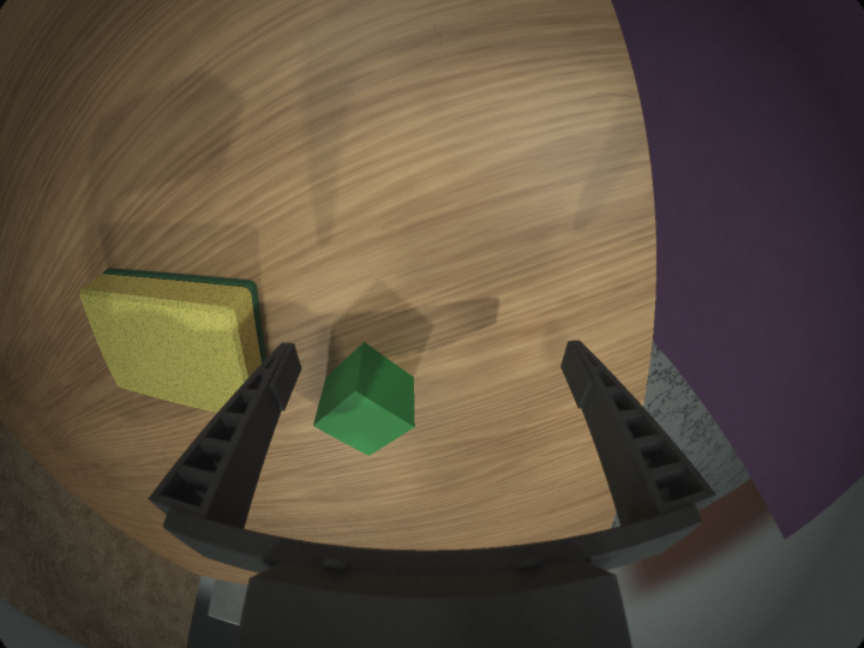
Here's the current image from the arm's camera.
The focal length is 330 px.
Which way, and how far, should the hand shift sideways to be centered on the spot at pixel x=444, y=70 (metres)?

0.005 metres right.

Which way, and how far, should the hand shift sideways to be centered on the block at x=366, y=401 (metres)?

0.027 metres left.

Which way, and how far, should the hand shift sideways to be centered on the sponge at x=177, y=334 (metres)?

0.112 metres left.

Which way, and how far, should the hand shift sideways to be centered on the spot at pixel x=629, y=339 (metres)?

0.113 metres right.

